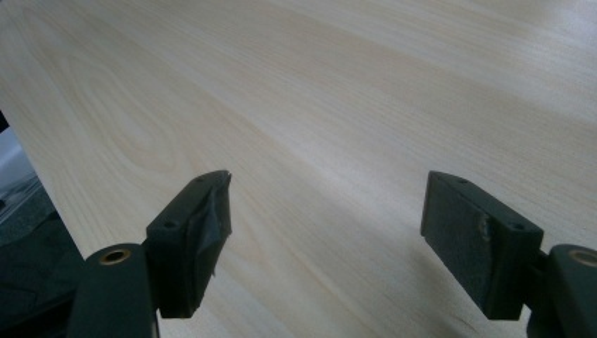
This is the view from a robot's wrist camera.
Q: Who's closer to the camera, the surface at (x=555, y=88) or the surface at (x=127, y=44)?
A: the surface at (x=555, y=88)
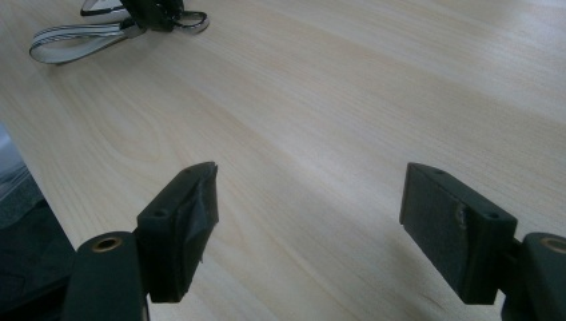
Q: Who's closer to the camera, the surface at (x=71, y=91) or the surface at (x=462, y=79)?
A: the surface at (x=462, y=79)
